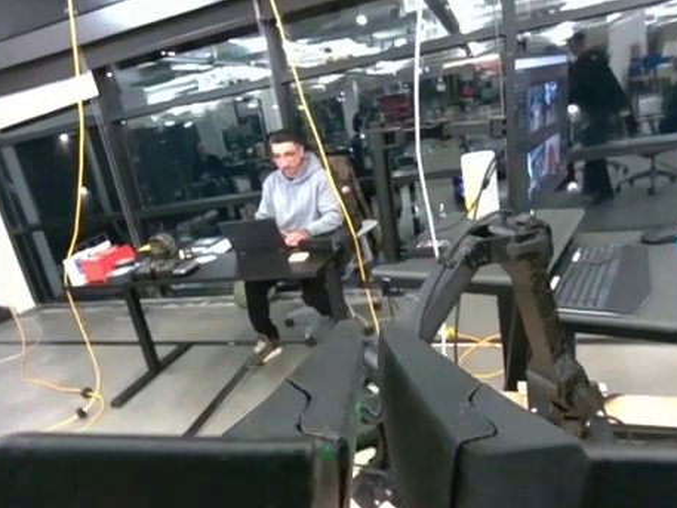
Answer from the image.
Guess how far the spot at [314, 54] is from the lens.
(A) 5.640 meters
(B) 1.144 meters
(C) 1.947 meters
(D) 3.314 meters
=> (D)
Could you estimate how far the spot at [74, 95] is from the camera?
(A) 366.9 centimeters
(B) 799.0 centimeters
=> (A)
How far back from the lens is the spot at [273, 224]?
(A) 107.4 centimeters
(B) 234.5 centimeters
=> (B)
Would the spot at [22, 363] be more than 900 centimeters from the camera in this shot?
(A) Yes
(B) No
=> (B)
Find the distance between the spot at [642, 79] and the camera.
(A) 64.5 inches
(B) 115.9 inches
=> (B)
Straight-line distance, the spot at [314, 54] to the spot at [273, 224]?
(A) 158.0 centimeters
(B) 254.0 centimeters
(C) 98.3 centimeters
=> (A)
